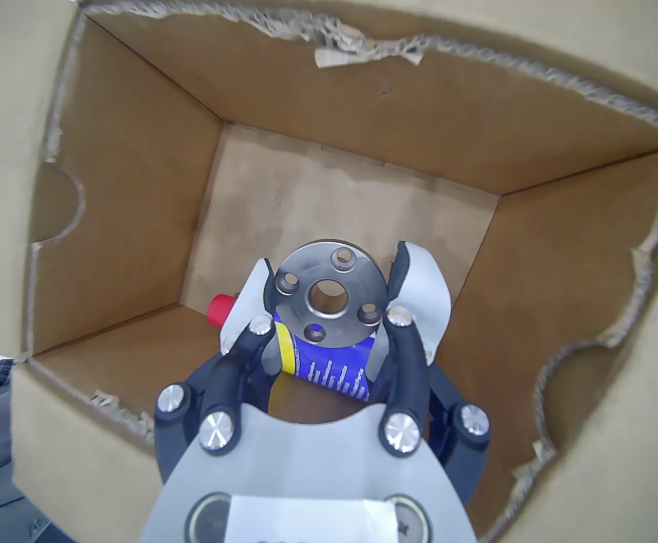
Okay, the spot at pixel <282, 150> versus the metal disc at pixel <353, 291>: which one's closer to the camera? Tell me briefly. -> Looks like the metal disc at pixel <353, 291>.
Okay, the red plastic cap at pixel <219, 311> versus the can at pixel <330, 372>: which one's closer to the camera? Tell me briefly. -> Looks like the can.
Okay, the spot at pixel <306, 300> versus the box at pixel <360, 128>: which one's closer to the camera? Tell me briefly. -> Looks like the spot at pixel <306, 300>.
Okay, the spot at pixel <550, 89> versus the spot at pixel <355, 163>: which one's closer to the camera? Tell me briefly. -> Looks like the spot at pixel <550, 89>.
Okay, the spot at pixel <579, 172> versus the spot at pixel <516, 95>: which one's closer to the camera? Tell me briefly. -> Looks like the spot at pixel <516, 95>.
